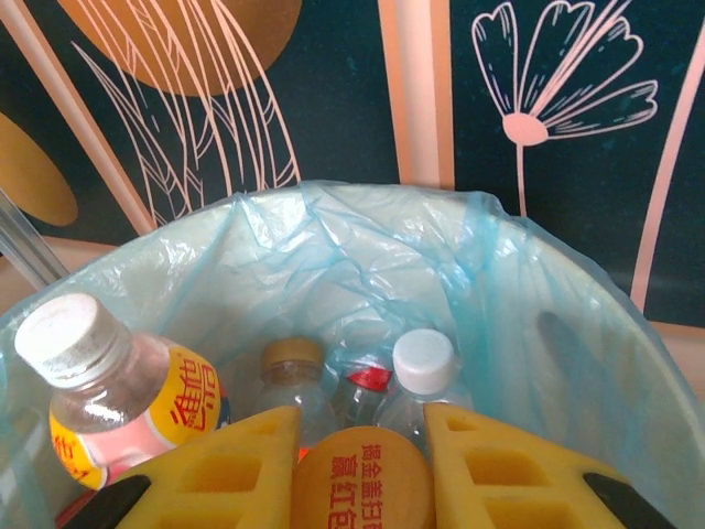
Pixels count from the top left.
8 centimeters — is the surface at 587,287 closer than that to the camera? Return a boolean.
False
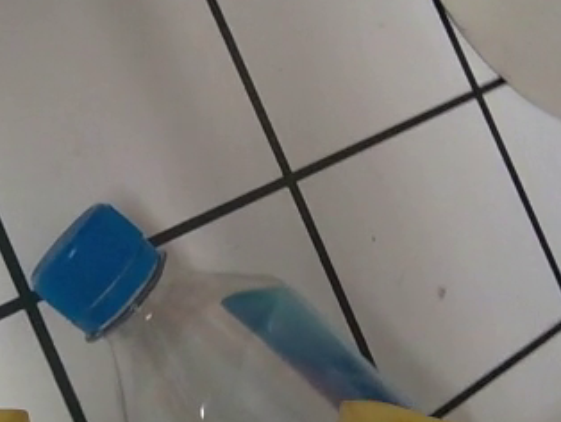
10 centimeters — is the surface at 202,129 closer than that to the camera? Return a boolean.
False
